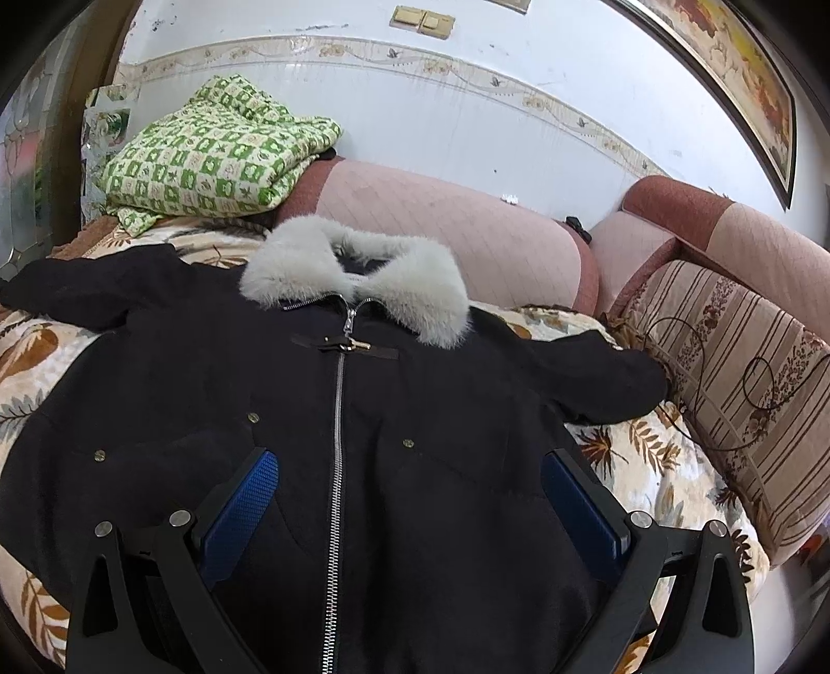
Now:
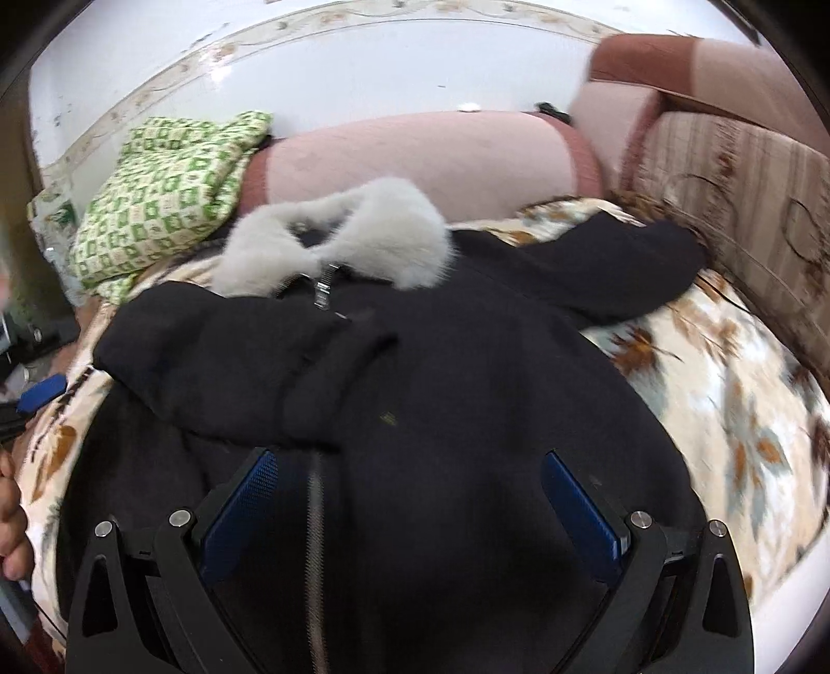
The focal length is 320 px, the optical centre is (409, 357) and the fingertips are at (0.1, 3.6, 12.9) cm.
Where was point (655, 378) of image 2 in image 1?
[608, 472]
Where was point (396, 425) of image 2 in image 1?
[412, 453]
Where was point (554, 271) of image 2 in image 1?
[549, 369]
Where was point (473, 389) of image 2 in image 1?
[476, 441]
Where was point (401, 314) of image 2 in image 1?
[421, 364]
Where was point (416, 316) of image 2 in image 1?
[433, 370]
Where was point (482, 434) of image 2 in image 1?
[482, 476]
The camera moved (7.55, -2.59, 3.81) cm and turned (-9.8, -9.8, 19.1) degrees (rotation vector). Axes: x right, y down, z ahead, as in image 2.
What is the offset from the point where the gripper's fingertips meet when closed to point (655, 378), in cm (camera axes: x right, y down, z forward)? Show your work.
Same point in image 1: (608, 472)
Lens distortion: large, but it has little effect on this depth
With the camera's turn undone = (608, 472) rotated by (9.8, 9.8, -19.1) degrees = (707, 338)
Shift in x = 707 − 655 = 52 px
Pixels from centre = 707 − 409 = 298 px
Depth = (focal length × move right − pixels from centre × move ahead) ÷ shift = (320 × 7.55 − 298 × 3.81) ÷ 52 = (2416 − 1135.38) ÷ 52 = 1280.62 ÷ 52 = 24.6 cm
Right of the camera ≈ 24.3 cm
Down from the camera ≈ 2.1 cm
From the fingertips = (right, down, depth) − fingertips = (24.3, 2.1, 24.6) − (0.1, 3.6, 12.9) = (24.2, -1.5, 11.7) cm
Would closing now pinch that exact spot? no
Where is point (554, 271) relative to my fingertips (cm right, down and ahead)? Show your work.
Same point in image 1: (549, 369)
Lens distortion: large, but it has little effect on this depth
With the camera's turn undone = (549, 369) rotated by (9.8, 9.8, -19.1) degrees = (609, 251)
Shift in x = 609 − 554 = 55 px
Pixels from centre = 609 − 409 = 200 px
Depth = (focal length × move right − pixels from centre × move ahead) ÷ shift = (320 × 7.55 − 200 × 3.81) ÷ 55 = (2416 − 762) ÷ 55 = 1654 ÷ 55 = 30.1 cm
Right of the camera ≈ 15.1 cm
Down from the camera ≈ -9.0 cm
From the fingertips = (right, down, depth) − fingertips = (15.1, -9.0, 30.1) − (0.1, 3.6, 12.9) = (15.0, -12.6, 17.2) cm
Would closing now pinch that exact spot? no
